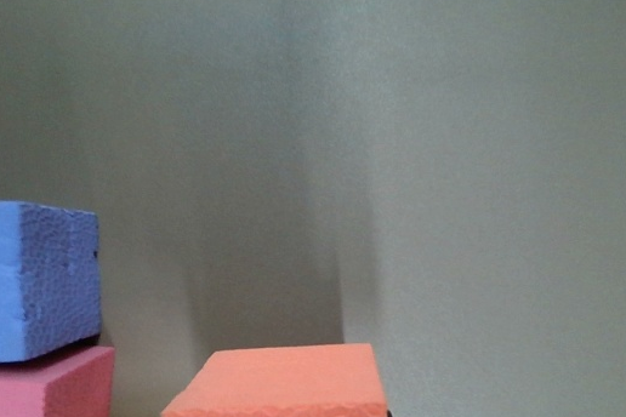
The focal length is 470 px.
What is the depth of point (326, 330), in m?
0.226
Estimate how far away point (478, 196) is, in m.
0.226
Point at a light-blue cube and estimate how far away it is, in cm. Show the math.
Location: (13, 264)
Endpoints: (14, 201), (14, 360)
Size in pixels = 360 - 201 = 159 px
Real size ≈ 5.7 cm
Depth = focal length * real size / size in pixels = 470 * 5.7 / 159 = 16.8 cm
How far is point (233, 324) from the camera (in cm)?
22.6
